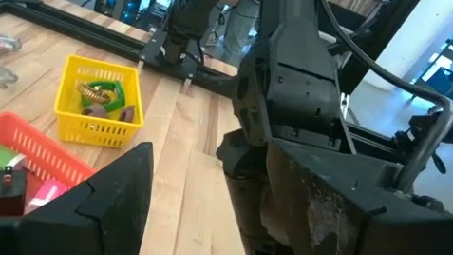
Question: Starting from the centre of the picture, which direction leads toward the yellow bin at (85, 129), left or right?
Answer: left

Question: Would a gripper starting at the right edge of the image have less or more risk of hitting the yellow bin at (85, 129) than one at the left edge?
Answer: less

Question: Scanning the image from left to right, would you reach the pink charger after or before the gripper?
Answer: before

